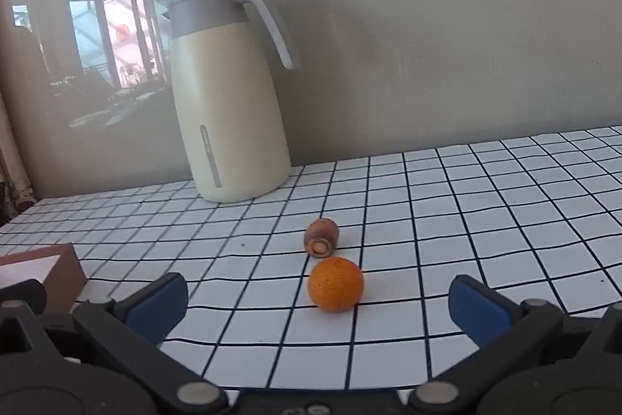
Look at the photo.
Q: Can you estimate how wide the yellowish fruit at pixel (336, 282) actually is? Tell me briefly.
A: Approximately 1.5 inches.
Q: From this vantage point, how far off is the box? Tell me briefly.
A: Somewhere near 12.4 inches.
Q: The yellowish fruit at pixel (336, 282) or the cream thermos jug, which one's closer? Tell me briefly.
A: The yellowish fruit is closer to the camera.
